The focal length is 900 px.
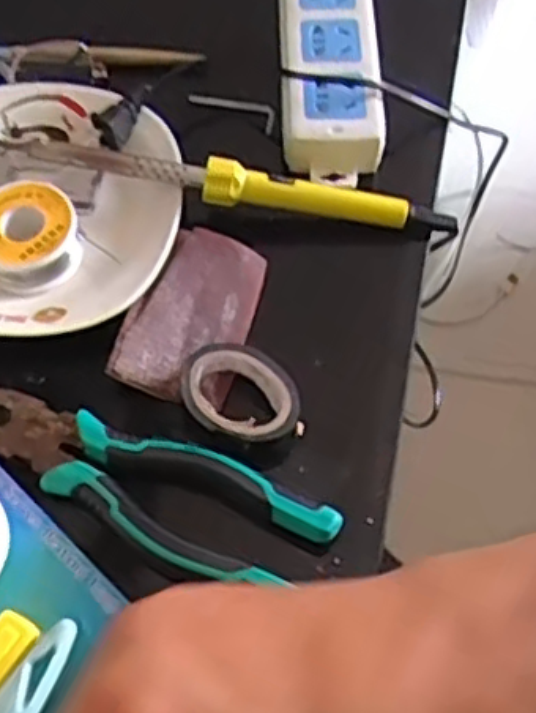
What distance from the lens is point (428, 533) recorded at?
0.90 meters

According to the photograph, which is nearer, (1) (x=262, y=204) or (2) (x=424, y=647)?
(2) (x=424, y=647)

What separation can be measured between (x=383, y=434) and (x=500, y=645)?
23.2 cm

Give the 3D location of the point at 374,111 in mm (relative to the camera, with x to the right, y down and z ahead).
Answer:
(59, -136, 502)

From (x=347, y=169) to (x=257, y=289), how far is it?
0.299ft

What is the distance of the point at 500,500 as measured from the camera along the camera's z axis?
91.2 cm

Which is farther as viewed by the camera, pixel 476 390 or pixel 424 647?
pixel 476 390

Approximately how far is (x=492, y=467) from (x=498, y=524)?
56 mm

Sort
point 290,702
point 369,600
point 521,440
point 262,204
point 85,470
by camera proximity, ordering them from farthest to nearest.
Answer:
point 521,440, point 262,204, point 85,470, point 369,600, point 290,702

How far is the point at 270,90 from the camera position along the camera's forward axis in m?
0.53

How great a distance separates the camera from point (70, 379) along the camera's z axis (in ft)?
1.49

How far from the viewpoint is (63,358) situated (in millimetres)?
452

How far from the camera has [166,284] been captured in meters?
0.46

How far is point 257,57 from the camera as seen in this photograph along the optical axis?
538mm

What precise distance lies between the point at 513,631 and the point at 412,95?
1.178 feet

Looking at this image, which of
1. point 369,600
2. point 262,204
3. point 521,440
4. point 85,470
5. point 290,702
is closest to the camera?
point 290,702

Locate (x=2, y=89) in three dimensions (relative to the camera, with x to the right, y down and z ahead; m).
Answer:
(-0.151, -0.152, 0.507)

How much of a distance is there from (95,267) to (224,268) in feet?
0.23

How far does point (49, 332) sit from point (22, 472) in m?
0.07

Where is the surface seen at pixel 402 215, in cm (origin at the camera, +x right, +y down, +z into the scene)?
(7.2, -7.6, 48.8)

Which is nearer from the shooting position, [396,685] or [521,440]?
[396,685]

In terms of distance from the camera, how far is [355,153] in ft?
1.63

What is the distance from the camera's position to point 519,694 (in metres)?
0.22
